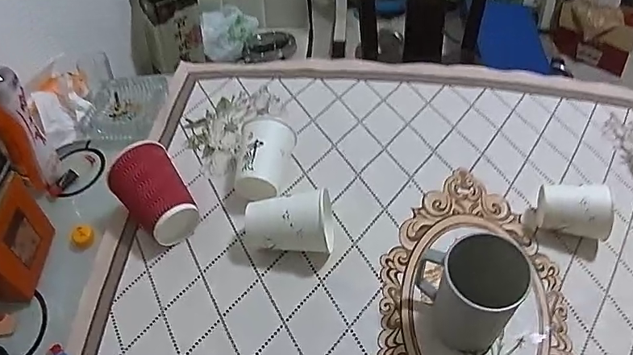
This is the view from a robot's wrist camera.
In image pixels, stepping by dx = x of the mug seen at column 485, row 282 minus x of the red paper cup seen at column 143, row 176 moves you which way, left or right?
(a) left (b) right
Answer: (b)
If the red paper cup seen at column 143, row 176 got shoved away from the mug seen at column 485, row 282, would it move to the right from the camera's view?
(a) yes (b) no
Answer: (b)
